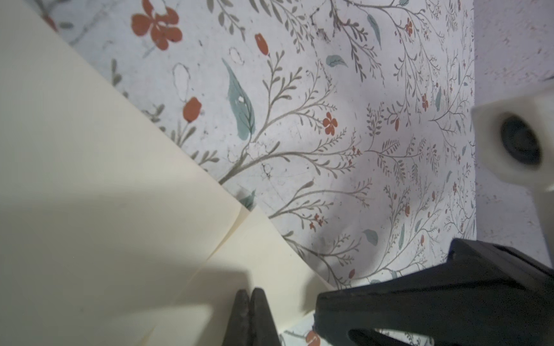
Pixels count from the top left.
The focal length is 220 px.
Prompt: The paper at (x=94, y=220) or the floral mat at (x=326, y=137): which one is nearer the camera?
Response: That would be the paper.

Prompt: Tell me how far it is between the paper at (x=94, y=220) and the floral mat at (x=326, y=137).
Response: They're about 12.3 cm apart.

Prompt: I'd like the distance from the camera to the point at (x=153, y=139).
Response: Depth: 7.0 cm.

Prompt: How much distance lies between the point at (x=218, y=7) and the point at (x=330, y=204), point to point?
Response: Somewhere around 11.6 cm.

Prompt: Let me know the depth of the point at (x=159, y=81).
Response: Approximately 7.3 cm.

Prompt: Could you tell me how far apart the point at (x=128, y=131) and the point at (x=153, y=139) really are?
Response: It's about 0.8 cm.

